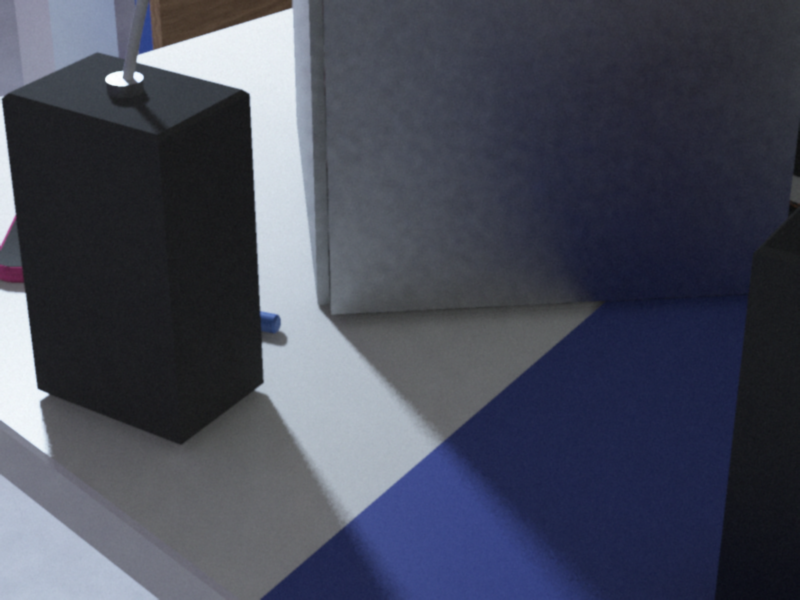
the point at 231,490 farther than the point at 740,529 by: 11.7 cm
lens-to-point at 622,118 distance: 71.3 cm
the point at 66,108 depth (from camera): 61.9 cm
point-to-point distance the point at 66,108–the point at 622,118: 23.2 cm
